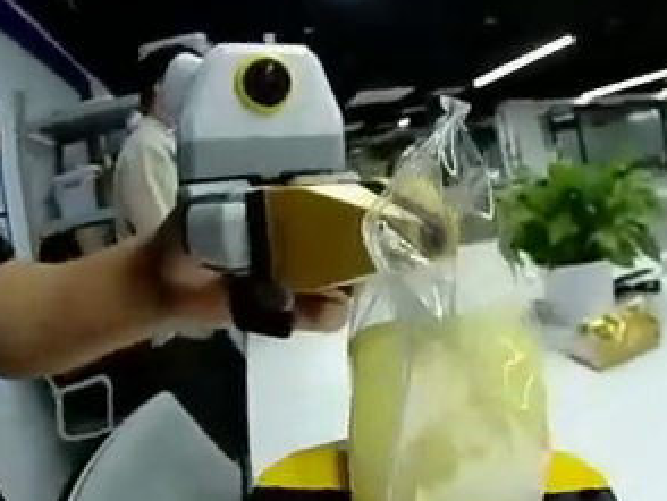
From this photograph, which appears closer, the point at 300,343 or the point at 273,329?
the point at 273,329

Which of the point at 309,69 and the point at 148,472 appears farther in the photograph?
the point at 148,472

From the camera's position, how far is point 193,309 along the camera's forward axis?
0.250 metres

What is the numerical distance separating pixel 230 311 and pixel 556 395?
542 mm

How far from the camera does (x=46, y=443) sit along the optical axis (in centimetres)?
172.6

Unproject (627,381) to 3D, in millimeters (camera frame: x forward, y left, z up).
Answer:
(564, -402, -192)

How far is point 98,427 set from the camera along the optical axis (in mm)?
1794

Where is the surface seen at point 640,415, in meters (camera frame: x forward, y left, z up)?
(0.474, -0.364, -0.211)

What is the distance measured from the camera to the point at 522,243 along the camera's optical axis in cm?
84.4

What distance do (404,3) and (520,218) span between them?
3.479m

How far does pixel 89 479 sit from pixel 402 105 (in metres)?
5.323

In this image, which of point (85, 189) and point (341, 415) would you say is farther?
point (85, 189)

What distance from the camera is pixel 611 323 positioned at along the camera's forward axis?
0.635 meters

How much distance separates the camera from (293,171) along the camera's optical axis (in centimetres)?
20.6

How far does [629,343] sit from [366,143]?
193.68 inches

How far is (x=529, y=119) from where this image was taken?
4737 mm

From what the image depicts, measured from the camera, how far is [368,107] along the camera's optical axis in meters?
5.363

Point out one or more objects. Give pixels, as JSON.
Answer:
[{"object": "clear plastic bag", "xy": [441, 490]}]
